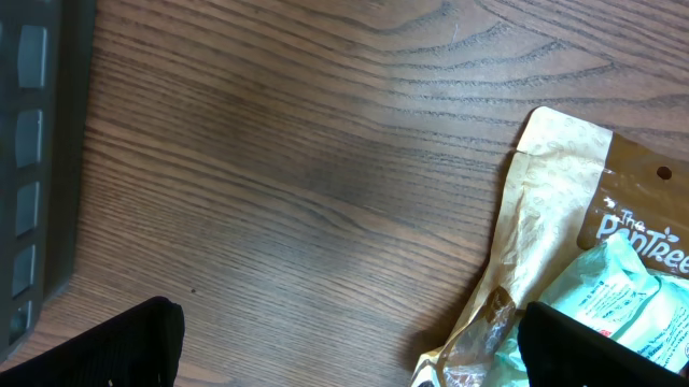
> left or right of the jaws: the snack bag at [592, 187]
Right.
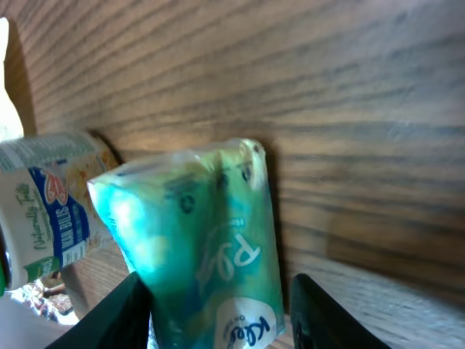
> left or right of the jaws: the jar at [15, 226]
Left.
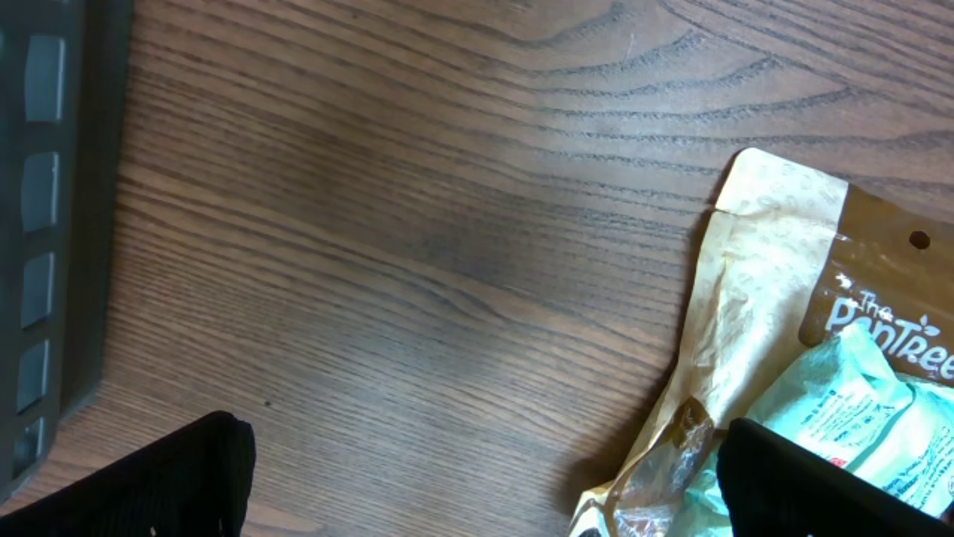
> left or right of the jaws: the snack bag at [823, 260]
Right.
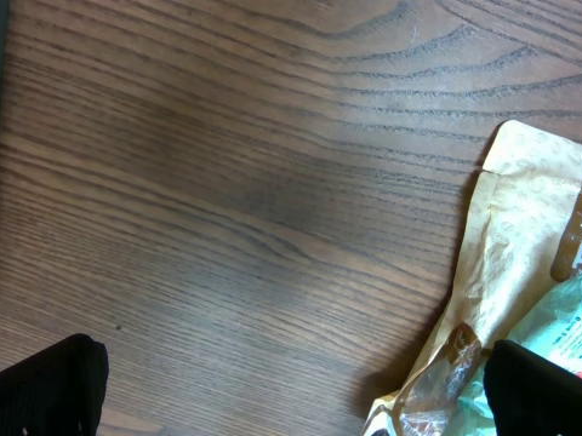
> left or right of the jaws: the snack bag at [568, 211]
Right.
